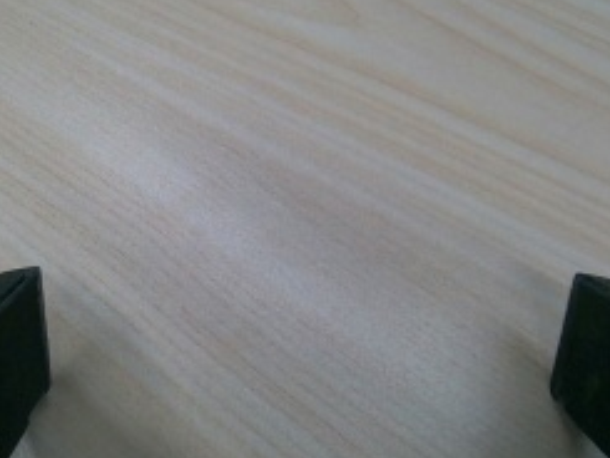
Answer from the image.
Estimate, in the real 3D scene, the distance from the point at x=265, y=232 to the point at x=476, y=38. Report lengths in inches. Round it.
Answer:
around 3 inches
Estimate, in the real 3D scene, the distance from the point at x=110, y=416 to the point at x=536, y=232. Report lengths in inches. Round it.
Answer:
around 4 inches
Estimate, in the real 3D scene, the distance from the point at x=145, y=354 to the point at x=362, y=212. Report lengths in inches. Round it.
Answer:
around 2 inches
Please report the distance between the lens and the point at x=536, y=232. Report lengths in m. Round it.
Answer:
around 0.12 metres
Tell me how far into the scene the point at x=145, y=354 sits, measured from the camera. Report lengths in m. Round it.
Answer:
around 0.10 metres
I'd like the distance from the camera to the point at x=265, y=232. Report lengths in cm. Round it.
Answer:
around 11 centimetres
